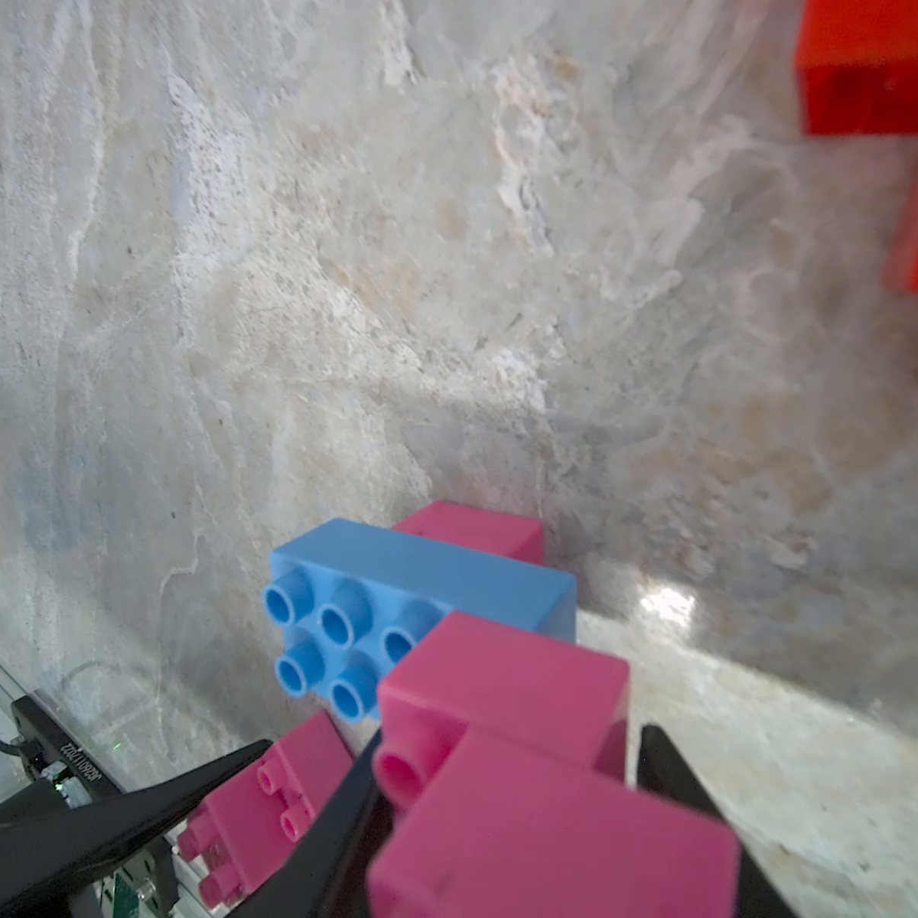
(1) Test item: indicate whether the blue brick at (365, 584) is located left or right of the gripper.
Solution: left
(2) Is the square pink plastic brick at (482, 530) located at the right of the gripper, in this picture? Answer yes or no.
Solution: no
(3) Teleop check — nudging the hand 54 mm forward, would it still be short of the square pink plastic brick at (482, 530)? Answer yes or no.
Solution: no
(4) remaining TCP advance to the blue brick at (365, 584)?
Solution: 14 mm
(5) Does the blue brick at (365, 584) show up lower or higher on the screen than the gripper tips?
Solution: higher
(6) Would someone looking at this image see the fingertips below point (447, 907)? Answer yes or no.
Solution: no
